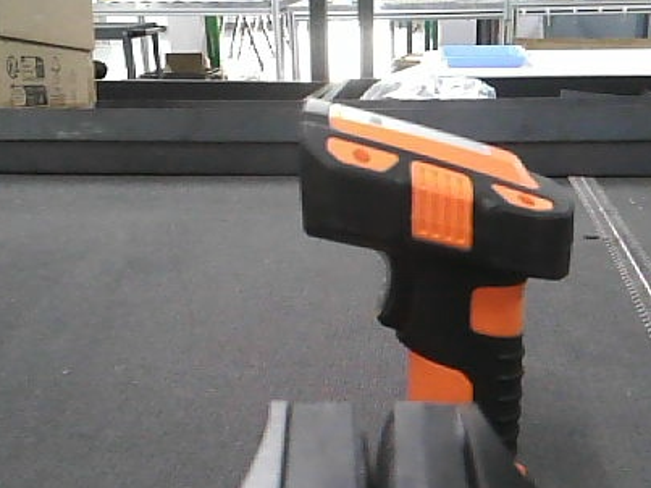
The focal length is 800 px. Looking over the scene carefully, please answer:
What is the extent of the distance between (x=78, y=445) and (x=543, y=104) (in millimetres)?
630

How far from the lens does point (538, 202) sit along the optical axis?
0.871 ft

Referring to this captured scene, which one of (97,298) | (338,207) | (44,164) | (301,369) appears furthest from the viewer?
(44,164)

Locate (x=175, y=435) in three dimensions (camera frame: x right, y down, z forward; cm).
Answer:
(-7.9, 10.2, 42.8)

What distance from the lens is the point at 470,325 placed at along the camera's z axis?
0.952 ft

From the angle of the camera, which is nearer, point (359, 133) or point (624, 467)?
point (359, 133)

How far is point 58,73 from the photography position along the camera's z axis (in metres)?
1.114

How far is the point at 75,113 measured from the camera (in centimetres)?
94.7

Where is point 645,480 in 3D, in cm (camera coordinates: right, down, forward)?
(15.1, 11.2, 37.0)

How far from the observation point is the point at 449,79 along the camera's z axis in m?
1.653

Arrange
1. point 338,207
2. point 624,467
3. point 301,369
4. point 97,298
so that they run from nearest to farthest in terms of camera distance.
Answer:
point 338,207, point 624,467, point 301,369, point 97,298

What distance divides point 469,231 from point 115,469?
0.238 meters

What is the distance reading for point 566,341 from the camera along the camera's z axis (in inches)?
19.87

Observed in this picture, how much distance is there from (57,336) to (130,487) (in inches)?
7.51

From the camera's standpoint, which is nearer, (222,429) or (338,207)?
(338,207)

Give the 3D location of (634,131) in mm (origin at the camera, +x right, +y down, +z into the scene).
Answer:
(335, -122, 849)

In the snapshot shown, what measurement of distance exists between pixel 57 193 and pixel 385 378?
549 mm

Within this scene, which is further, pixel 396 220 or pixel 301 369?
pixel 301 369

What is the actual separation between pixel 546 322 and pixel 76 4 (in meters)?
0.891

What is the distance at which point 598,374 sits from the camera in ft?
1.525

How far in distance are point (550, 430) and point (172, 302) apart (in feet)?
0.979

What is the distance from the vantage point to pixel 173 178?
93.1cm

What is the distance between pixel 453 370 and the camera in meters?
0.296
